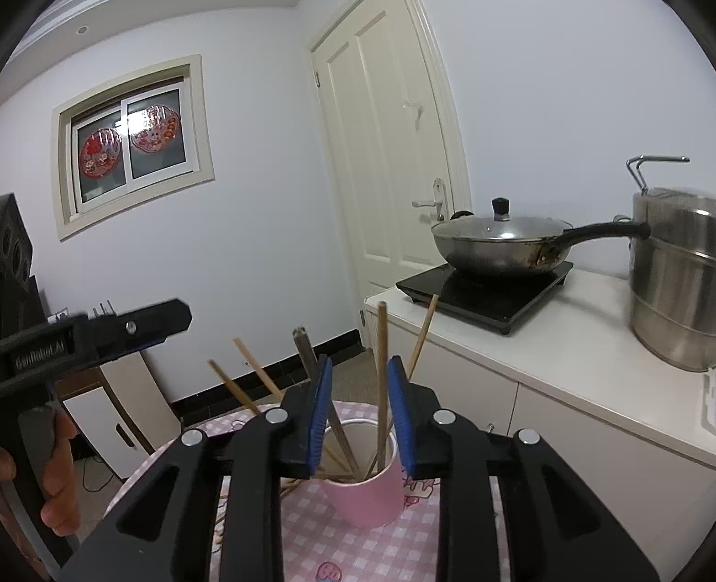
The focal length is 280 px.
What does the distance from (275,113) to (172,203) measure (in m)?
0.77

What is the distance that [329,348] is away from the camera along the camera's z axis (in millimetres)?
1859

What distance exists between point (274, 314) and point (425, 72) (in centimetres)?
146.9

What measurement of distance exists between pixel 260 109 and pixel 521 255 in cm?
157.7

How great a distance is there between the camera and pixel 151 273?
1.23 meters

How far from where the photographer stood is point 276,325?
5.445ft

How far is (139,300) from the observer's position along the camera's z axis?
1.22 metres

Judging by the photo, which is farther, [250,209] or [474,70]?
[250,209]

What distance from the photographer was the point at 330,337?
6.111ft

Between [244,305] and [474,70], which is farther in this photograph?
[244,305]

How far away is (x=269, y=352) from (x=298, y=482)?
146.5 cm

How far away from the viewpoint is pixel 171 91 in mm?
1091

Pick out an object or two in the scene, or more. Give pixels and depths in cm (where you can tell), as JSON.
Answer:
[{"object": "steel steamer pot", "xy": [679, 278]}, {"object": "black hob", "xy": [487, 292], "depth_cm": 48.2}, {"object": "window", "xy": [131, 142]}, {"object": "pink cup", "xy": [366, 499], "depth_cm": 19.6}, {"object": "lidded wok", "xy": [497, 246], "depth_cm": 43.1}, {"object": "white counter", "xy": [588, 361], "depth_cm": 29.3}]

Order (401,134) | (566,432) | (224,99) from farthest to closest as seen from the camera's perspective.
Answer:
1. (224,99)
2. (401,134)
3. (566,432)

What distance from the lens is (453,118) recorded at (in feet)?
2.52

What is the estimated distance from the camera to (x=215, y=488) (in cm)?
5.6

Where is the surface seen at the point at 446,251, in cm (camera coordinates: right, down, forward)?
(17.7, -7.8, 54.4)

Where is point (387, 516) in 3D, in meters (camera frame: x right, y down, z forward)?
(0.030, 0.229, 0.219)
